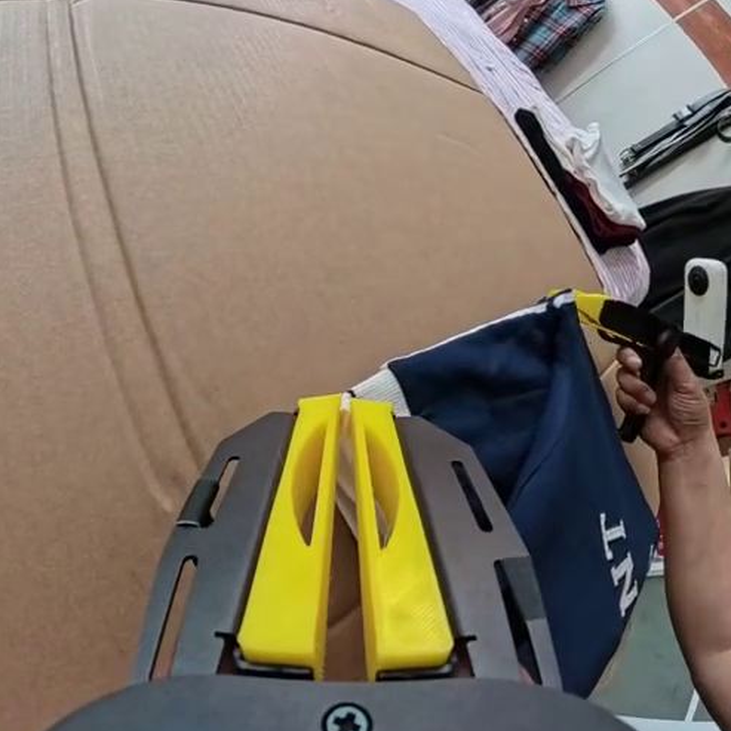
Tell me the distance between the camera and the point at (644, 662). Tell me briefly.
Answer:
Its depth is about 134.5cm.
Tell me if the point at (503, 86) is beyond 150cm from the camera.
Answer:
no
How far away from the viewer does the point at (263, 347) sit? Tell me briefly.
Answer:
Looks like 24.6cm.
How much more distant than the point at (266, 371) is the point at (598, 197)? Tell me briefly.
Answer:
Estimated 58.4cm.
How far does the camera sit from the point at (544, 469)? Tell me briefly.
Answer:
Approximately 28.8cm.
dist the point at (263, 347) to the point at (644, 662)? Tell me briefly.
Answer:
Looks like 218.7cm.
